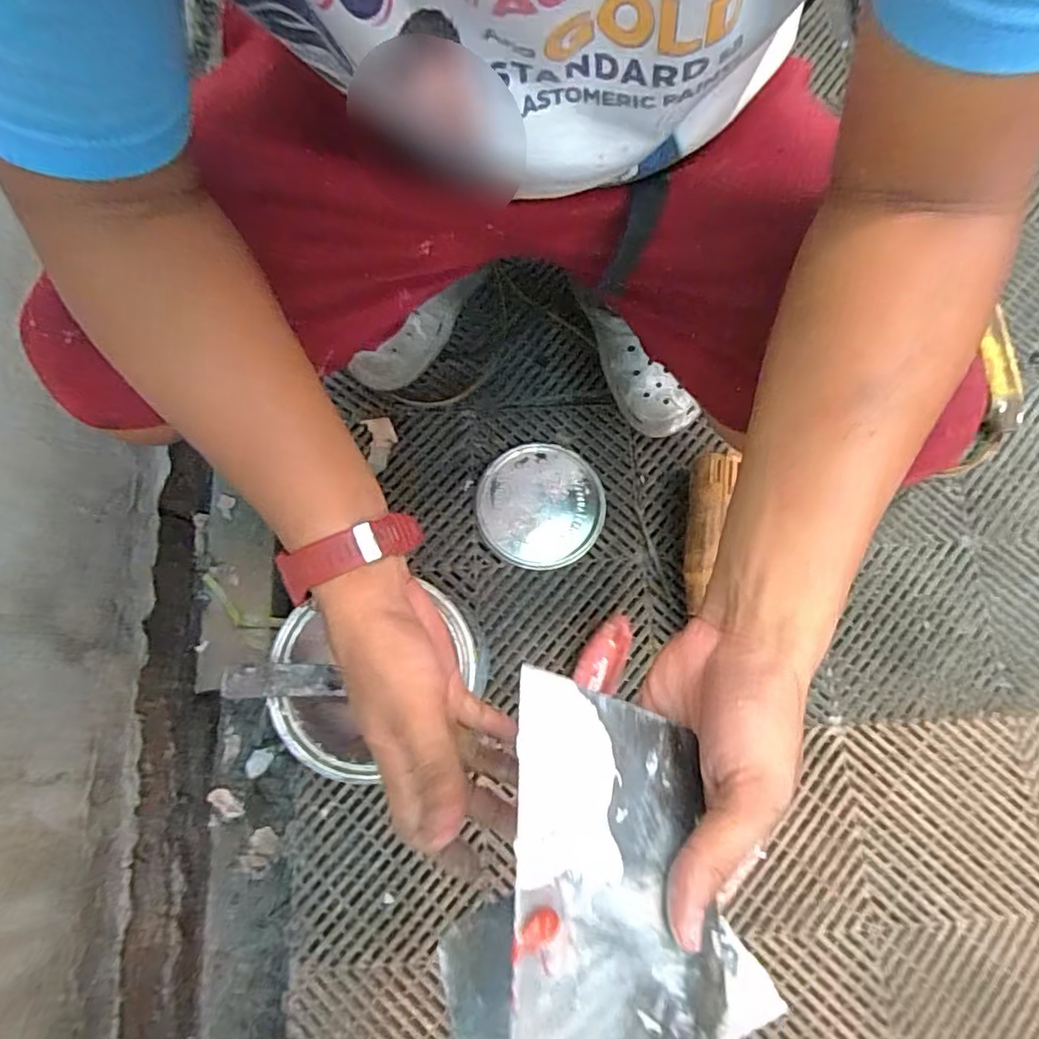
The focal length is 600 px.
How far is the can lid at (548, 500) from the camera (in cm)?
73.3
